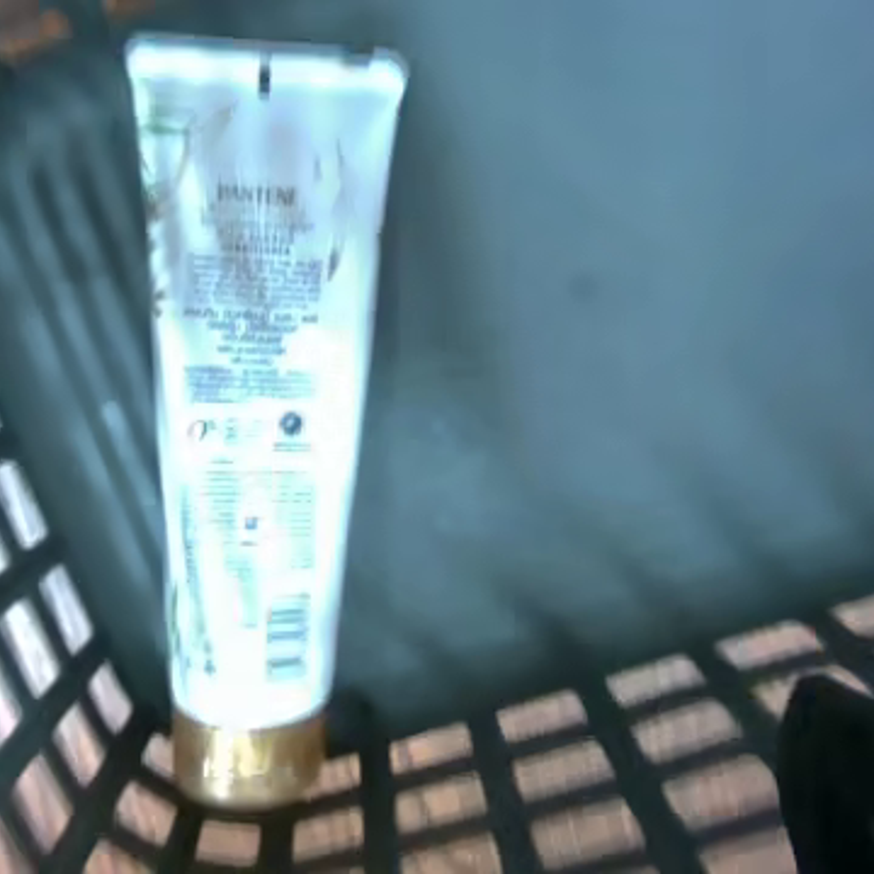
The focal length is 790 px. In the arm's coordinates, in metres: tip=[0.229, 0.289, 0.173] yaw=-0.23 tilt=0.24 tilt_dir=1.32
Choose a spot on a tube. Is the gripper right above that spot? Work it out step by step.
Tube: at (256, 392)
Spot straight below the gripper: (347, 456)
Offset right in the image ≈ -0.025 m
Offset up in the image ≈ 0.019 m
Image right, in the arm's axes = (cos(yaw), sin(yaw)) = (cos(-0.23), sin(-0.23)) = (0.974, -0.228)
Image up, in the arm's axes = (-sin(yaw), cos(yaw)) = (0.228, 0.974)
Move = offset right * image right + offset up * image up = -0.025 * (0.974, -0.228) + 0.019 * (0.228, 0.974) = (-0.020, 0.024) m
New position = tip + move = (0.229, 0.289) + (-0.020, 0.024) = (0.209, 0.313) m
Distance to move = sqrt((-0.020)^2 + 0.024^2) = 0.031 m
Lined up (within 0.02 m)? 0.031 >= 0.02, so no
